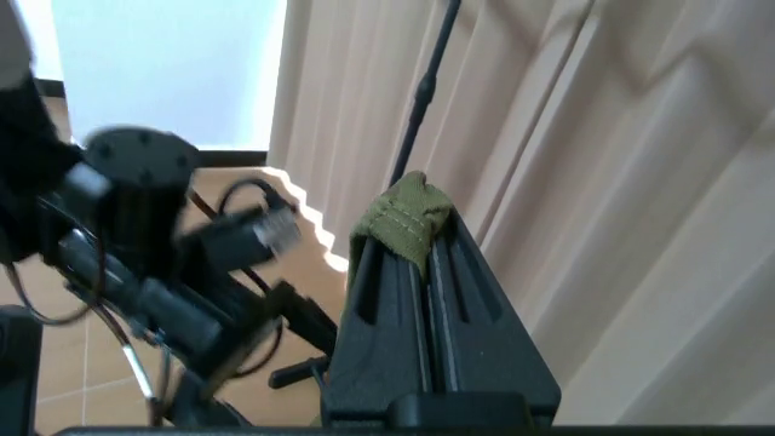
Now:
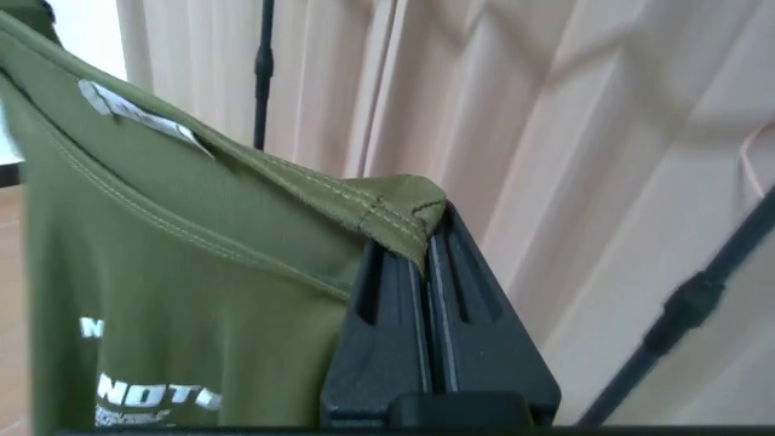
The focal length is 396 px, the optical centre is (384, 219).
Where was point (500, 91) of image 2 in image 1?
[687, 142]
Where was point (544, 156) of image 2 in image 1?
[730, 221]
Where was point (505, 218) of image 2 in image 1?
[663, 283]
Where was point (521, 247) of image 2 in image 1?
[677, 319]
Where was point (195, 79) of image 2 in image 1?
[339, 97]
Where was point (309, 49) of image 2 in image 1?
[465, 79]
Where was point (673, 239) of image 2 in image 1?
out of view
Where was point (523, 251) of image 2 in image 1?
[679, 324]
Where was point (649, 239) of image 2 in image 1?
out of view
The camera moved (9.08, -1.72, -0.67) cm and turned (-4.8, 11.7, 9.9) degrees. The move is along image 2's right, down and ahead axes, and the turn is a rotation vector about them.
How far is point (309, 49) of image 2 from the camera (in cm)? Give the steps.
Same point in image 1: (465, 79)
Lens distortion: small
Corrected for the turn = (465, 79) rotated by (4.8, -11.7, -9.9) degrees = (356, 38)
Disparity in x = 356 − 309 = 47 px
Pixels from centre = 356 − 384 = -28 px
Depth = (focal length × move right − pixels from centre × move ahead) / disparity = (396 × 9.08 − (-28) × (-0.67)) / 47 = (3595.68 − 18.76) / 47 = 3576.92 / 47 = 76.1 cm
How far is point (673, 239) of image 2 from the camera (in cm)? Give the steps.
Same point in image 1: out of view, so can't triangulate
Depth ≈ 52.6 cm
